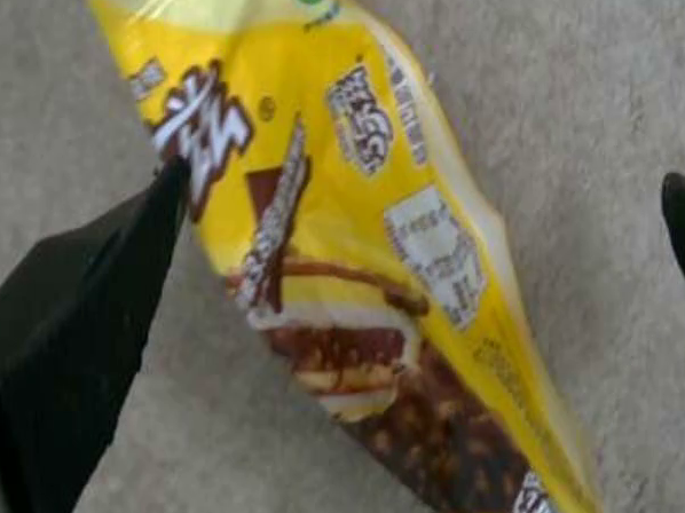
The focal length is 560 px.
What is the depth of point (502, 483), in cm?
16.0
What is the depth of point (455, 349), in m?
0.153
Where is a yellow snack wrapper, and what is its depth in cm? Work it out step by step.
Location: (349, 247)
Edges: (238, 301), (473, 179)
Span in the image = √((473 - 238)² + (301 - 179)²) = 265 px
Physical span ≈ 6.8 cm
Distance = focal length · physical span / span in the image = 560 · 6.8 / 265 = 14.4 cm
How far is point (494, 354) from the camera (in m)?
0.157
